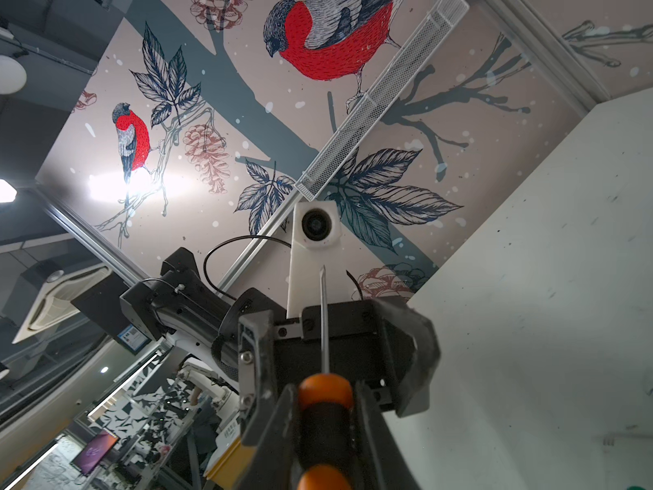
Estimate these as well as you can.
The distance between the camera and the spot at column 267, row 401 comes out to 4.1 inches.
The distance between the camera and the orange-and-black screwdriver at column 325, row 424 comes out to 3.1 inches.
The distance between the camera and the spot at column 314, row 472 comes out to 2.8 inches.
